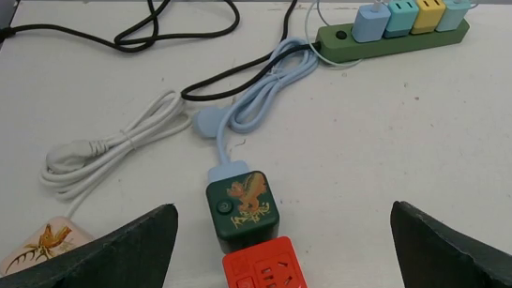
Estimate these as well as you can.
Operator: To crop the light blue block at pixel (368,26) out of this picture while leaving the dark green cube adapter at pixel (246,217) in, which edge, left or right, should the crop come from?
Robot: Right.
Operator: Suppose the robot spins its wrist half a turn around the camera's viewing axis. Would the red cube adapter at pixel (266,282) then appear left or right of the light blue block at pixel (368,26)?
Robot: Right.
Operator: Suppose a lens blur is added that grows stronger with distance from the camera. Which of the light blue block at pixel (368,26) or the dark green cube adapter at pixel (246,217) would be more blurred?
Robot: The light blue block.
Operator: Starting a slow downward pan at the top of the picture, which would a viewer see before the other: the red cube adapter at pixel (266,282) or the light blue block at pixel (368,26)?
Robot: The light blue block.
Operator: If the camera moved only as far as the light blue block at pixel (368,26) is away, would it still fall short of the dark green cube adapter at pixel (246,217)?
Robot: No.
